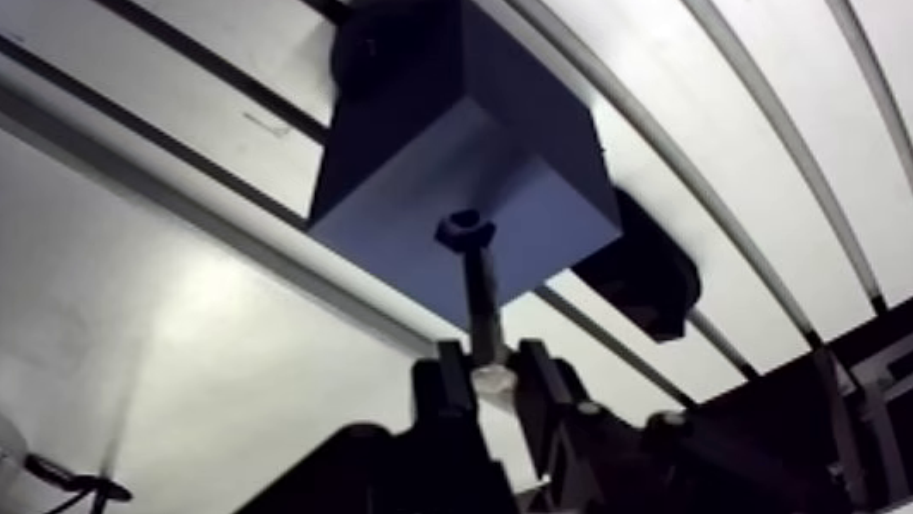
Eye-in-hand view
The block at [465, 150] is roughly 4 in across.
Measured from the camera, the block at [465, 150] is 7 in away.
